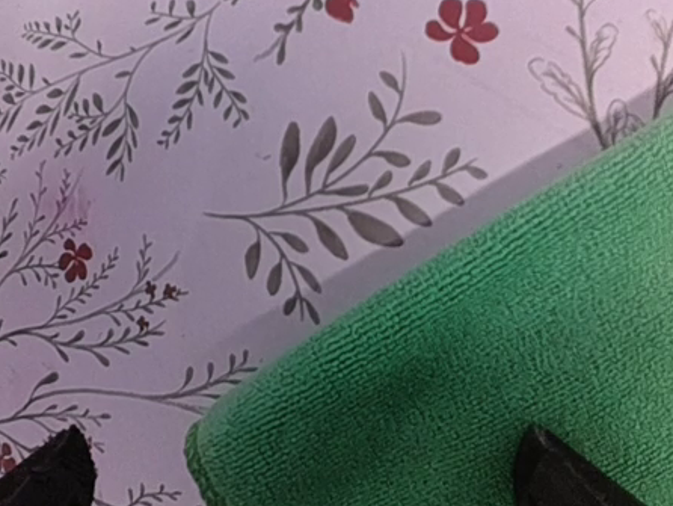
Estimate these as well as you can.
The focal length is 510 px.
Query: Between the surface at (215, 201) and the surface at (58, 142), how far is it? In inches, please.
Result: 2.6
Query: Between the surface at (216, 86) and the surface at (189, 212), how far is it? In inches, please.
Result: 1.3
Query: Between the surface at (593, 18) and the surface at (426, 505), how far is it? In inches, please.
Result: 4.5
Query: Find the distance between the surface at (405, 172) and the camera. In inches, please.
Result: 4.4
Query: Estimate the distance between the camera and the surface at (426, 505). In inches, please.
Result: 4.1
